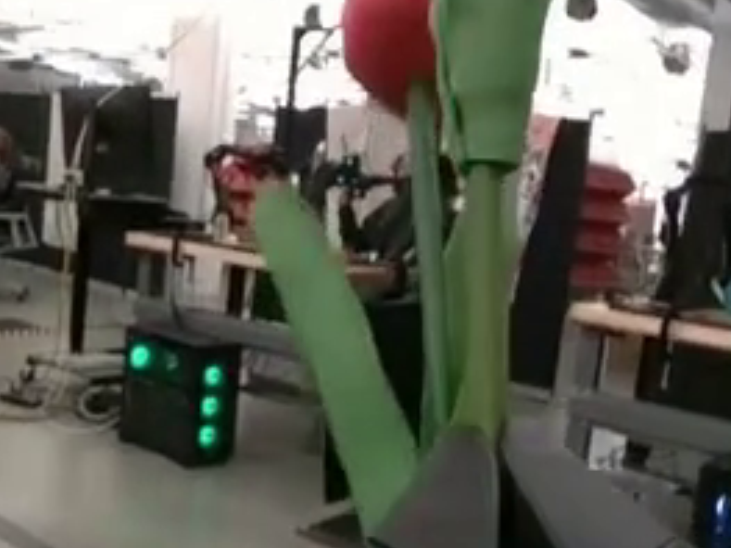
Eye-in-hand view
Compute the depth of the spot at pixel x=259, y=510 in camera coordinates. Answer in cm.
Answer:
303
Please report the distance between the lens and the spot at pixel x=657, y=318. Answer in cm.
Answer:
268
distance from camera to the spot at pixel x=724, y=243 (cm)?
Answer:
327
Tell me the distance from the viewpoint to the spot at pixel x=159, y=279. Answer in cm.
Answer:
411
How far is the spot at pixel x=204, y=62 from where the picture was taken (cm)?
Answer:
486
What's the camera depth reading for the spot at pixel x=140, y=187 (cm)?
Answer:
415
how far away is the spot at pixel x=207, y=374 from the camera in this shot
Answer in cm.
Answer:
344
